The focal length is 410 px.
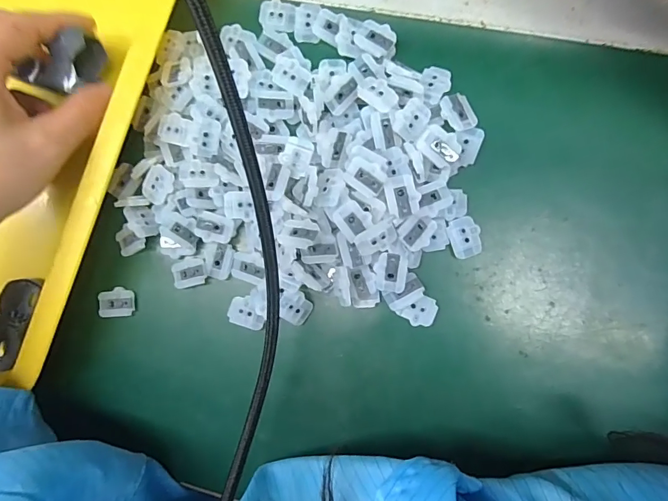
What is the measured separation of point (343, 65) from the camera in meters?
0.234

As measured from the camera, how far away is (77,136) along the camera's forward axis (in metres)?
0.223

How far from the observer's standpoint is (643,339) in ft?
0.710

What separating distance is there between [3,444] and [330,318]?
0.171 metres

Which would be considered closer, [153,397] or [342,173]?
[342,173]

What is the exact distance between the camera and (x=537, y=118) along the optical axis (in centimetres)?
22.9

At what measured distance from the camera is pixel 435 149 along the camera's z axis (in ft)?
0.703

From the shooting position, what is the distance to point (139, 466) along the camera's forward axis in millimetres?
224

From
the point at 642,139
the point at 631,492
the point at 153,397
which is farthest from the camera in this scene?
the point at 153,397

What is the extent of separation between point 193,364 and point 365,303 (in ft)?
0.373

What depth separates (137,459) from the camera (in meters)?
0.225

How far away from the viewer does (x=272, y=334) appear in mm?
188

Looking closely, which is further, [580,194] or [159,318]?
[159,318]

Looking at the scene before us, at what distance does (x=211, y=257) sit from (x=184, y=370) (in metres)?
0.073

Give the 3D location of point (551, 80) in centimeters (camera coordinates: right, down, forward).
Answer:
(11.9, -9.3, 22.8)

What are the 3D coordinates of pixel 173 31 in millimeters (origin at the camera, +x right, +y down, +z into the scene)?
(-97, -132, 250)

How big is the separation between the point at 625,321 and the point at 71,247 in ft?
0.980

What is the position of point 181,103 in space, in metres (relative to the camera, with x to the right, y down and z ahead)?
(-0.089, -0.086, 0.241)

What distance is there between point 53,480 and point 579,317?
0.265 m

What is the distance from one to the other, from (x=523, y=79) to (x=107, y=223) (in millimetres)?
258

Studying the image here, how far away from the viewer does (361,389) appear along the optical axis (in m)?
0.237

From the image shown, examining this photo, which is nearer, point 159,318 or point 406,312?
point 406,312

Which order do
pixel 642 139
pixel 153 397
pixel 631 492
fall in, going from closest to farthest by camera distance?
pixel 631 492 → pixel 642 139 → pixel 153 397
